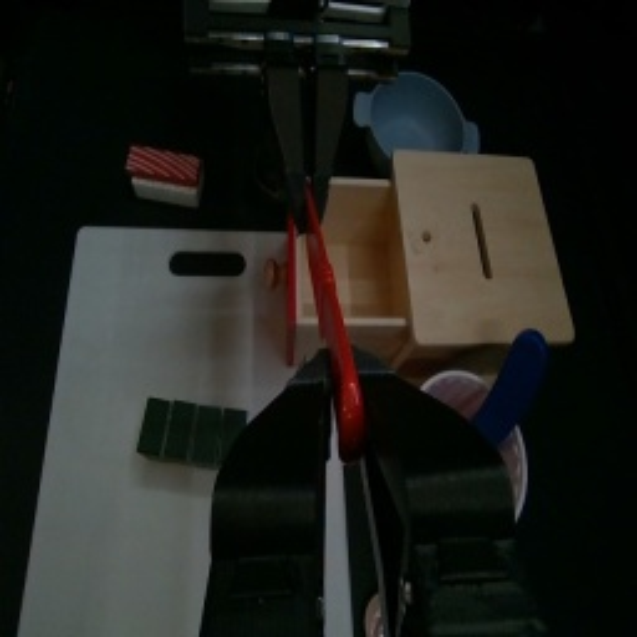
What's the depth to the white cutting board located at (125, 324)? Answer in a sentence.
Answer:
The scene depth at the white cutting board located at (125, 324) is 36.6 cm.
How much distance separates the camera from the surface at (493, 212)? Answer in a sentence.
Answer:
The estimated depth of the surface at (493, 212) from the camera is 37.5 cm.
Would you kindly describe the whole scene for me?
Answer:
The scene is dimly lit, with a white cutting board and a pale box with its drawer pulled out on a dark surface. A blue-grey bowl, a red and white block, a dark green segmented block and a round container with a blue object by it are also around. Dark gripper jaws reach in from the top and bottom, with a red object between them.
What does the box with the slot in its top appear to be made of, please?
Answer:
Light-coloured wood
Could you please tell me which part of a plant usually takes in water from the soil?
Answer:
The roots usually take in water from the soil.
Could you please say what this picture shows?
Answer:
Two dark grippers hold a slim red object between them above a table with a white board, a wooden box with an open drawer and a few other items.
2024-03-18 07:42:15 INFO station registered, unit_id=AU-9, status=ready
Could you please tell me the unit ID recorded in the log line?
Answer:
The unit ID is AU-9.
